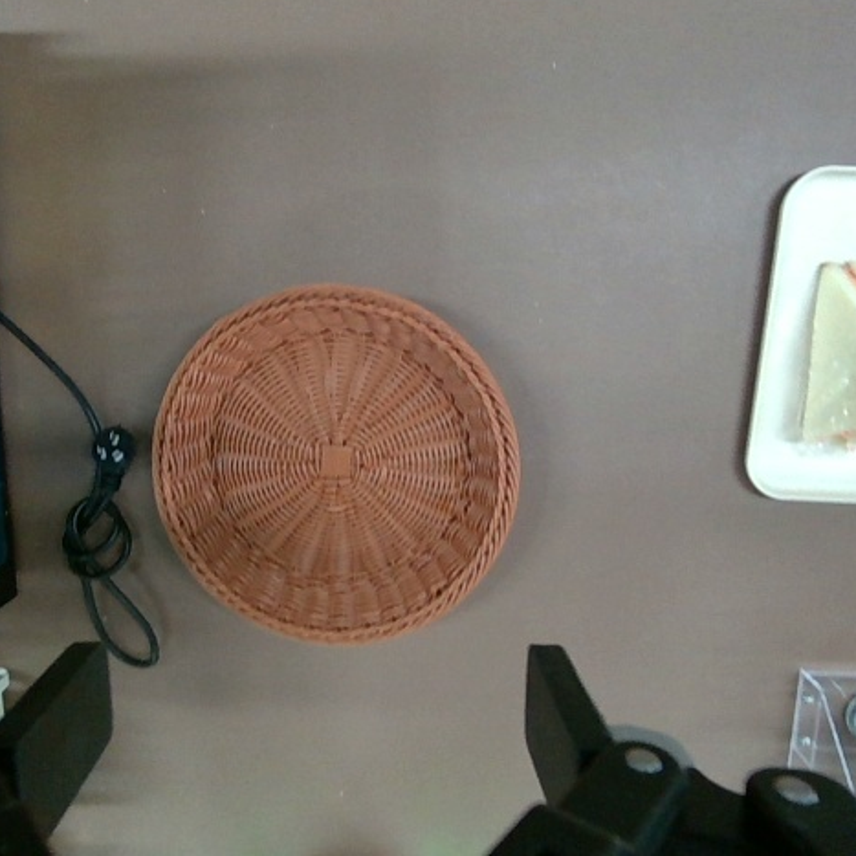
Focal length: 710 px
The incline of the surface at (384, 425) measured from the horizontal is 0 degrees.
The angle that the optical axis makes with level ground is 79 degrees.
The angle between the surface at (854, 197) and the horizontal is 1 degree.
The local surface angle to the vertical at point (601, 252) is 90 degrees.
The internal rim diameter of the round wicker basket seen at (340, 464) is 10.8 inches.
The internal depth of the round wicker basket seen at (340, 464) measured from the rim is 1.8 inches.
